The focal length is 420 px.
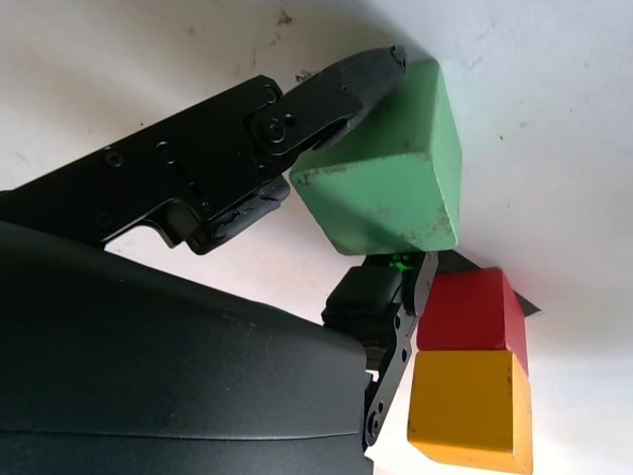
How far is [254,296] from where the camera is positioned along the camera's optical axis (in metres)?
0.330

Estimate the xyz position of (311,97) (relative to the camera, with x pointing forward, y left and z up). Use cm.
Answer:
(9.7, 0.1, 3.2)

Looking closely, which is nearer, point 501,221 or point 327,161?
point 327,161

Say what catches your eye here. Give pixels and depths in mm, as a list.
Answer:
- green block [387, 177]: 129 mm

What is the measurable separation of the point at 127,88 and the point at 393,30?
0.121 meters

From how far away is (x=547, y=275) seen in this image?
22.3 cm

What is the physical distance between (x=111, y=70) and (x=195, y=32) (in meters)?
0.050

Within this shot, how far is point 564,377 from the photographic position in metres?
0.317

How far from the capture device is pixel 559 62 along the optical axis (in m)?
0.132

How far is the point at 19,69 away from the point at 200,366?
0.203m

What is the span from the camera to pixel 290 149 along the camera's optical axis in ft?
0.305

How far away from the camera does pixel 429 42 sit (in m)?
0.138

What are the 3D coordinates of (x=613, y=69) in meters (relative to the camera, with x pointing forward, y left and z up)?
(0.129, -0.094, 0.054)

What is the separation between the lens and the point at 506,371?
0.190m

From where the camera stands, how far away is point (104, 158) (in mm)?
75

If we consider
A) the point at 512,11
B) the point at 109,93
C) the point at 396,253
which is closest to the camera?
the point at 512,11

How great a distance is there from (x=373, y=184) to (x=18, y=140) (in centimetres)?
21.6

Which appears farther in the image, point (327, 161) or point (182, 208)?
point (327, 161)
